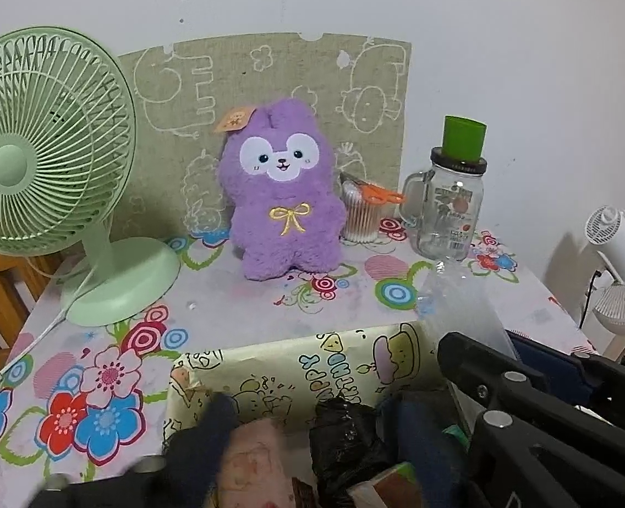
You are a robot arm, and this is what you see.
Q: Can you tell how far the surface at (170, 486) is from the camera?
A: It's about 2.4 in away.
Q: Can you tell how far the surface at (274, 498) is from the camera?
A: It's about 5.1 in away.
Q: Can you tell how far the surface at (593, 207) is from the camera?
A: It's about 23.8 in away.
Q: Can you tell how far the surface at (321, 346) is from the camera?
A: It's about 7.2 in away.
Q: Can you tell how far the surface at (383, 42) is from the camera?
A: It's about 15.6 in away.
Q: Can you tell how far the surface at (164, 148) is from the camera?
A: It's about 16.6 in away.
